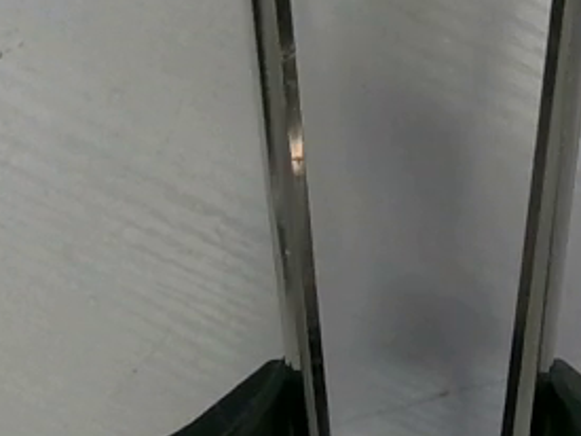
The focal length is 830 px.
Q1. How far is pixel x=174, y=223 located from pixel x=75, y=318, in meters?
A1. 0.030 m.

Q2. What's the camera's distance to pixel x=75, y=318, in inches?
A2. 7.1 in.

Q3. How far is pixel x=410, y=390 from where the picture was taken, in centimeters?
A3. 17.8 cm.

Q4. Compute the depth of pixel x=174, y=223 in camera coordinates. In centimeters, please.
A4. 17.5 cm.

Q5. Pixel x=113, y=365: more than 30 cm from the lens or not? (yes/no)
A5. No.

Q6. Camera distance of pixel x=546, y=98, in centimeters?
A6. 16.1 cm.

